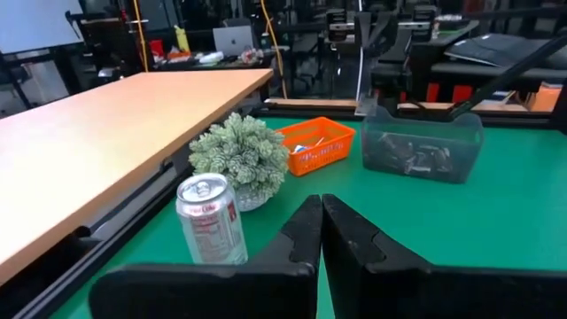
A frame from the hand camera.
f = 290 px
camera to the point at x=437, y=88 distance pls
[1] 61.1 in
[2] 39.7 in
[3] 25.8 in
2

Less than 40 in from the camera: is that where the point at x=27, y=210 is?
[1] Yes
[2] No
1

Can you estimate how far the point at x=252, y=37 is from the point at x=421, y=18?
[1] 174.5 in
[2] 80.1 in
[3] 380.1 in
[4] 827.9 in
2

